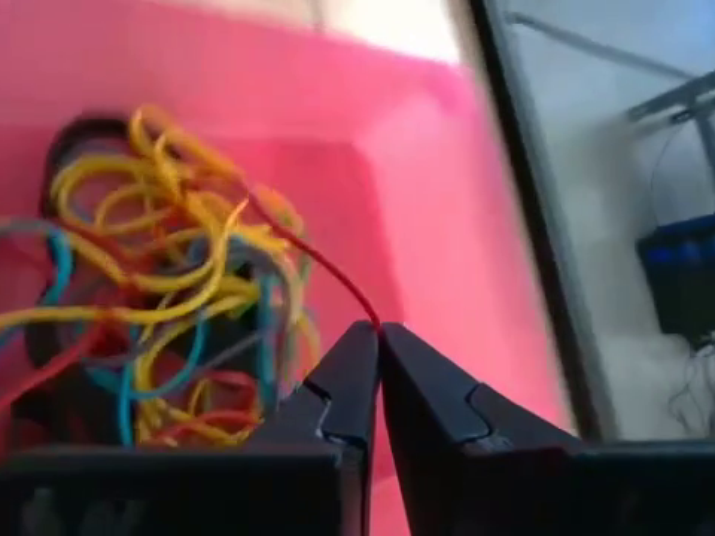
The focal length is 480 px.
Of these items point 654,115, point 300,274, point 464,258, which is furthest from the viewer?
point 654,115

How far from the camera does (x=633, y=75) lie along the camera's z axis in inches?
108.15

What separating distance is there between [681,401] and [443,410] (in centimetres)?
272.4

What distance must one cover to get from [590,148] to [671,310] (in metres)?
0.836

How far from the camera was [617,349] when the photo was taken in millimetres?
2046

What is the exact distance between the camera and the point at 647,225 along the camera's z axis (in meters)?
2.447

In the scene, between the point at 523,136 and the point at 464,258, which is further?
the point at 523,136

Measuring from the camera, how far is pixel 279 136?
0.738ft

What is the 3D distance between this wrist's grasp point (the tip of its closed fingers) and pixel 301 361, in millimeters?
73

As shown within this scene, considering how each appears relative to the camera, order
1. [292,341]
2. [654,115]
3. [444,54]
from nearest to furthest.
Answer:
[292,341]
[444,54]
[654,115]

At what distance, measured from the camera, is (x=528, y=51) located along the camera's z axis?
2.158m

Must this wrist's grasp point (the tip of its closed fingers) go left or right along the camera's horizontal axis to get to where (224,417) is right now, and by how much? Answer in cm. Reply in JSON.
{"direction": "left", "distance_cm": 4.9}

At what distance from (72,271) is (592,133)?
2.580 meters

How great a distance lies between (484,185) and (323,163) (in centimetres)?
7.8

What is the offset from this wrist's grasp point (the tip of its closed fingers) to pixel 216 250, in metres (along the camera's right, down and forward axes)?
(-0.053, -0.024, 0.047)

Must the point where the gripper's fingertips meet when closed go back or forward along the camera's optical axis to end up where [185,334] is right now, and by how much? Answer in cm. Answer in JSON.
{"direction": "forward", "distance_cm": 3.6}

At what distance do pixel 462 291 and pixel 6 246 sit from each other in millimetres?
180

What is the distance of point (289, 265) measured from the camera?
17.9 centimetres

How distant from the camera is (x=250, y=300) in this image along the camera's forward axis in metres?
0.163

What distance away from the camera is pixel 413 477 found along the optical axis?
8.2 centimetres

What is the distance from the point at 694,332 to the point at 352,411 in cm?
264.3

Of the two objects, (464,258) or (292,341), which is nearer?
(292,341)

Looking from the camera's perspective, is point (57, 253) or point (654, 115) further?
point (654, 115)

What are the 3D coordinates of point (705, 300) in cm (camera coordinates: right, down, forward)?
(152.5, 14.0, 216.1)

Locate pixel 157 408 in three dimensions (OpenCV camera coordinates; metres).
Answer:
(-0.058, 0.041, 0.139)

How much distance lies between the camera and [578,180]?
7.084 ft

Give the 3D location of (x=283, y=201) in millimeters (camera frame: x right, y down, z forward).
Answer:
(-34, -30, 220)
